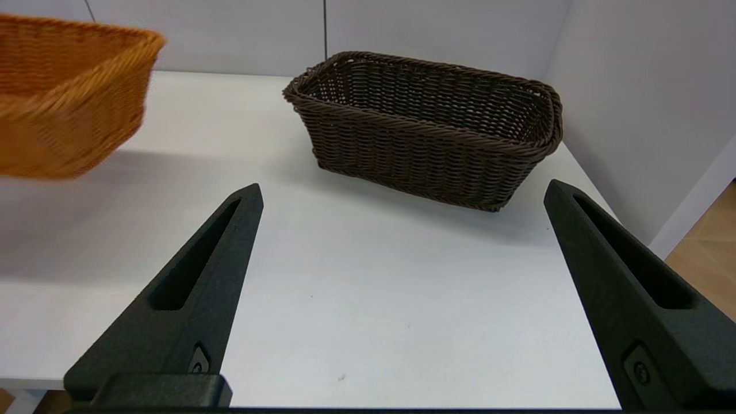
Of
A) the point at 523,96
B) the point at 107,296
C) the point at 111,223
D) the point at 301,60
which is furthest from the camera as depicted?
the point at 301,60

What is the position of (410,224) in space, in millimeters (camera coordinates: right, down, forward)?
(43, 16, 390)

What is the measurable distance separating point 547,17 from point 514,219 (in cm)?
41.3

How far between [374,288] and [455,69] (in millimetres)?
314

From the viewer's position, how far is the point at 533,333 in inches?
11.57

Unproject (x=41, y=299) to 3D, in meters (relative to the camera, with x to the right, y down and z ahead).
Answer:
(-0.270, 0.074, 0.304)

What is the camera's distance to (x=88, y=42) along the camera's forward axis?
39.3cm

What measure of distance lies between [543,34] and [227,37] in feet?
1.81

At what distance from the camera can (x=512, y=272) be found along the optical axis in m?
0.34

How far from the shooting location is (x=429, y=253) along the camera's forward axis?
35.8cm

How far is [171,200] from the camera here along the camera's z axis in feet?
1.34

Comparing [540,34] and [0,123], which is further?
[540,34]

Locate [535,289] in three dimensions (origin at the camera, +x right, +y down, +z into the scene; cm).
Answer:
(14.7, 7.1, 32.8)

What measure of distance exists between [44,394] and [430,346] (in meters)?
0.28

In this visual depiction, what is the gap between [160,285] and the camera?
3.16 inches

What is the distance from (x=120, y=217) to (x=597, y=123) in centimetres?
60.1

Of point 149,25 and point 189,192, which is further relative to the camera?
point 149,25

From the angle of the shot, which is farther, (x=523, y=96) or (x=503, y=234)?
(x=523, y=96)

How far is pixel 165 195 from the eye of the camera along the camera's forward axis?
415 millimetres

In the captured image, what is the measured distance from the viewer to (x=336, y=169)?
45.3 cm

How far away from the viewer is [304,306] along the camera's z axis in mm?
306

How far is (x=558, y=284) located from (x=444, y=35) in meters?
0.48

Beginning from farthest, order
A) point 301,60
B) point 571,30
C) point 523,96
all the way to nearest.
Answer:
point 301,60, point 571,30, point 523,96
